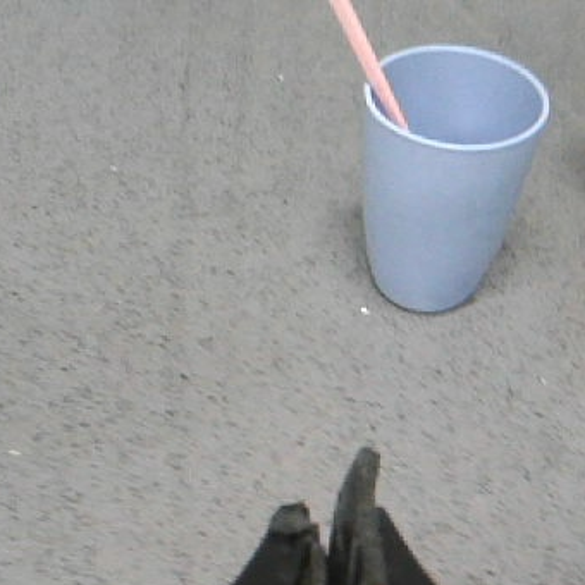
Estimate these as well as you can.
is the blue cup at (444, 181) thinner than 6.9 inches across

Yes.

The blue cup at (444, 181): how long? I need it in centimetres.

I'd guess 12.0 centimetres.

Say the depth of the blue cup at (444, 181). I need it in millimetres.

I'd say 345 millimetres.

